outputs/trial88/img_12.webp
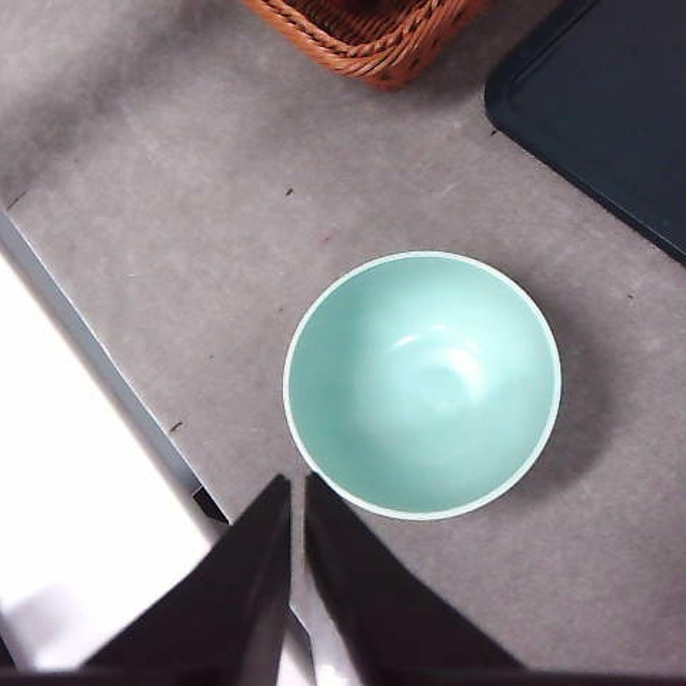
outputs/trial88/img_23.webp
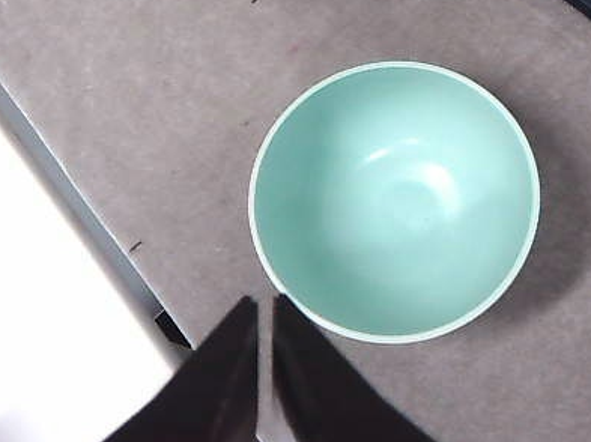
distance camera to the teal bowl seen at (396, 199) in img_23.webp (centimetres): 32.8
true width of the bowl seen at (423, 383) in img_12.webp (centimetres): 11.5
